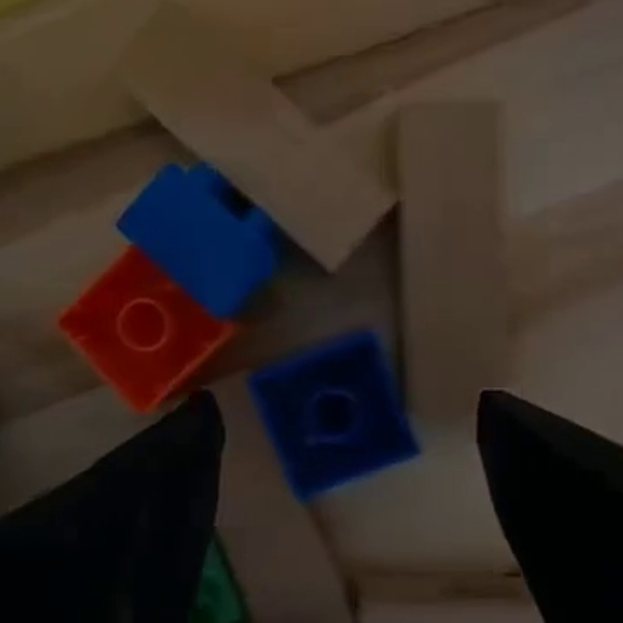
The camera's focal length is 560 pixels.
**Question:** teleop check: sideways distance from claw to the plain wooden block near (213, 101) in centimeters? A rough figure will do.
**Answer:** Left: 3 cm

**Question:** how far till the fingertips are even with the plain wooden block near (213, 101)
[centimeters] A rough figure will do.
**Answer:** Approx. 5 cm

**Question:** If the gripper moves 1.2 cm in the direction it points, is it still short of the small blue block near (324, 395), or not?
**Answer:** Yep

